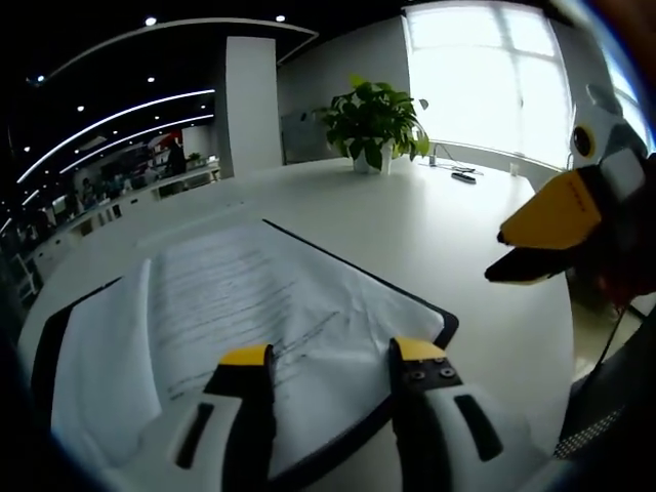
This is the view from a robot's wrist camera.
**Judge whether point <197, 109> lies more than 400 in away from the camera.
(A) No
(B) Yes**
(A) No

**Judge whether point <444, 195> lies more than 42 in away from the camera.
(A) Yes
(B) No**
(B) No

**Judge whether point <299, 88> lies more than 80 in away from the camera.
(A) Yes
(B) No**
(A) Yes

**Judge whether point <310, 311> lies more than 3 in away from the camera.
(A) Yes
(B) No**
(A) Yes

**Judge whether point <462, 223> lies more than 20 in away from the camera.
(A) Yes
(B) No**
(B) No

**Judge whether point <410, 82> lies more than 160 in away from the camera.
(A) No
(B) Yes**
(A) No

